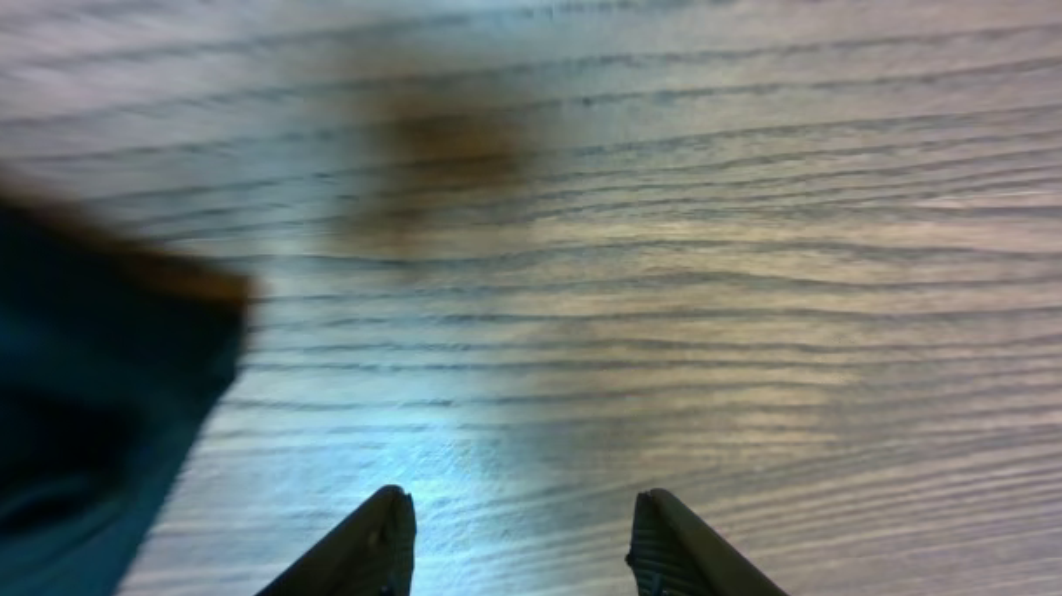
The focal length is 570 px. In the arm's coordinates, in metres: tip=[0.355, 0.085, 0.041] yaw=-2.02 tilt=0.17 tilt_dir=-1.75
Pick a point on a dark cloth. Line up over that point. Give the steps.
Dark cloth: at (102, 356)
Spot straight below the gripper: (489, 382)
Offset right in the image ≈ -0.083 m
Offset up in the image ≈ 0.014 m
Image right, in the arm's axes = (cos(yaw), sin(yaw)) = (cos(-2.02), sin(-2.02)) = (-0.434, -0.901)
Image up, in the arm's axes = (-sin(yaw), cos(yaw)) = (0.901, -0.434)
Move = offset right * image right + offset up * image up = -0.083 * (-0.434, -0.901) + 0.014 * (0.901, -0.434) = (0.049, 0.069) m
Target = tip + move = (0.355, 0.085) + (0.049, 0.069) = (0.404, 0.154) m
Length of the move = sqrt(0.049^2 + 0.069^2) = 0.085 m
Lined up already (within 0.02 m)? 0.085 >= 0.02, so no
